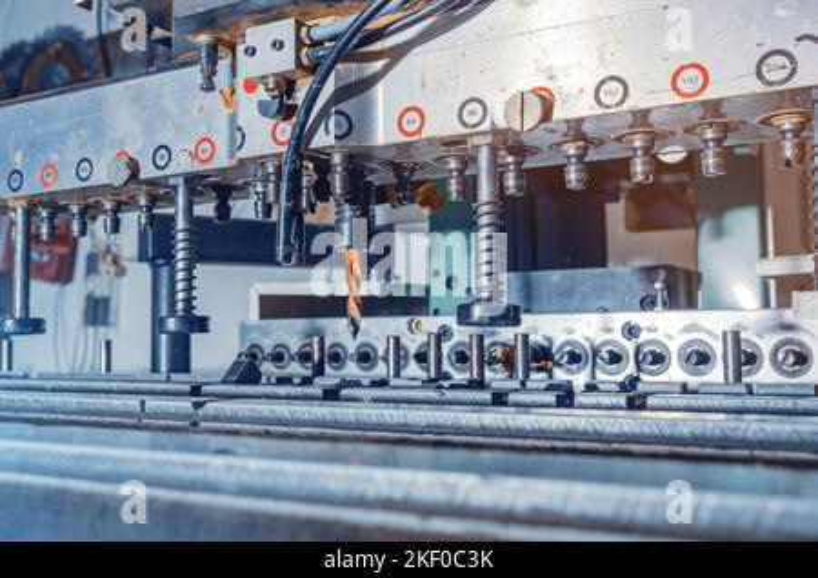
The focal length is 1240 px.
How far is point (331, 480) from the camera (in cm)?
41.6
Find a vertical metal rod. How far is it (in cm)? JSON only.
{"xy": [488, 235], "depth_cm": 56.2}
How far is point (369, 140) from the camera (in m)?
0.592
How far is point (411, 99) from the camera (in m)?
0.583
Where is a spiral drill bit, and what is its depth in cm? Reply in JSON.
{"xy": [353, 291], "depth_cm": 62.2}
